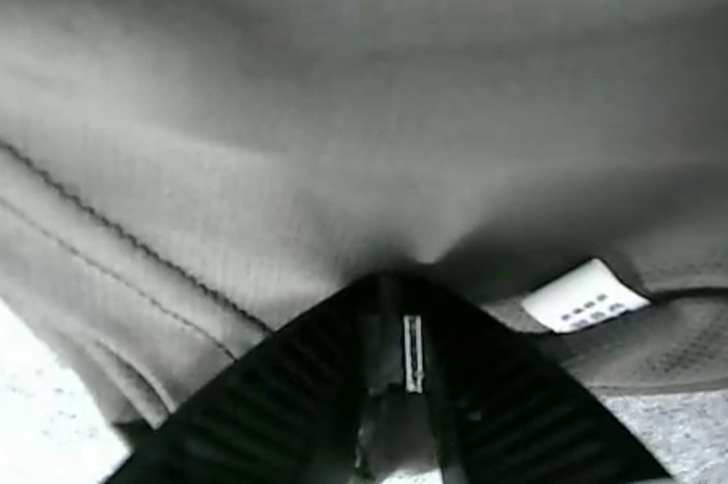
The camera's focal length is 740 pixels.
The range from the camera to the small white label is 14.5 cm.
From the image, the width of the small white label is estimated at 2.0 cm.
